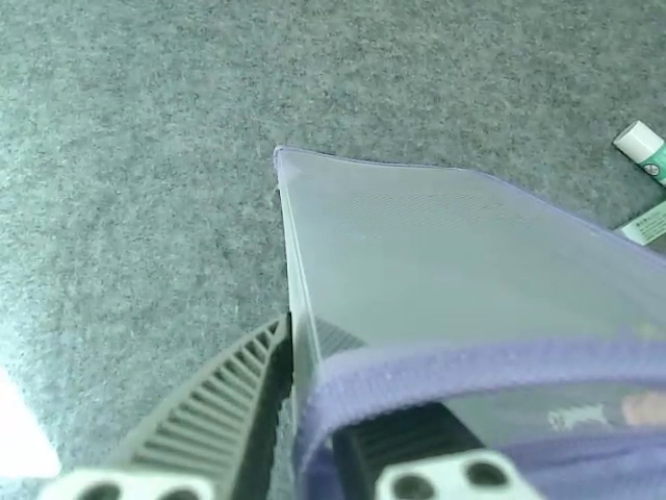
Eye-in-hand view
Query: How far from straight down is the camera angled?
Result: 19 degrees
